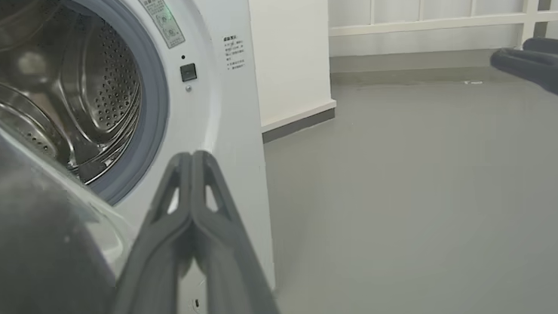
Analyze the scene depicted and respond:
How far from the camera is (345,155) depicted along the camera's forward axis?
1224 millimetres

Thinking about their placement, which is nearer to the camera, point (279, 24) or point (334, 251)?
point (334, 251)

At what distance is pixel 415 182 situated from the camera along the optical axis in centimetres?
107.5

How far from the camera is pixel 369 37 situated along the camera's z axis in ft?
6.426

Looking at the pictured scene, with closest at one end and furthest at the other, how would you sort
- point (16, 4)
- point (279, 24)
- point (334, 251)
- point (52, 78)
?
point (16, 4) < point (52, 78) < point (334, 251) < point (279, 24)

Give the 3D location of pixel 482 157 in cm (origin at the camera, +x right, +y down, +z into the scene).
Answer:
(56.9, -0.1, 116.5)

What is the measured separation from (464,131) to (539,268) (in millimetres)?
594

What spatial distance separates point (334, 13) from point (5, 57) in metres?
1.560

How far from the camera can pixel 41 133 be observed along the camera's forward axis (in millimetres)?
715

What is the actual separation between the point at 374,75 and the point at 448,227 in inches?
41.33

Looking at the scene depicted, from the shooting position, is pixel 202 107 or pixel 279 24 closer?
pixel 202 107

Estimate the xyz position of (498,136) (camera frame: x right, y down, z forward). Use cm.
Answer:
(66.2, -6.3, 126.2)

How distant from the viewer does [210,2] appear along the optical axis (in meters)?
0.452

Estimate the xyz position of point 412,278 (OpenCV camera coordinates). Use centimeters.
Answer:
(25.3, 23.6, 78.7)

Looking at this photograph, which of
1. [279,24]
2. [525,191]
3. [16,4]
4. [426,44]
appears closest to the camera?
[16,4]

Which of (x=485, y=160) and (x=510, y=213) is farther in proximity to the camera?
(x=485, y=160)

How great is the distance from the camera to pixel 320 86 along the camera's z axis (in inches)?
54.38

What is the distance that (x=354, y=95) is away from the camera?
166.8cm

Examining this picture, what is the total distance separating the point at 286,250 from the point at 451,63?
1573 millimetres

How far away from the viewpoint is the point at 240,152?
563 millimetres

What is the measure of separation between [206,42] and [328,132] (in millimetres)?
944

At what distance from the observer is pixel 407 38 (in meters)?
1.970

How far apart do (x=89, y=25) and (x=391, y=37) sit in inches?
63.40
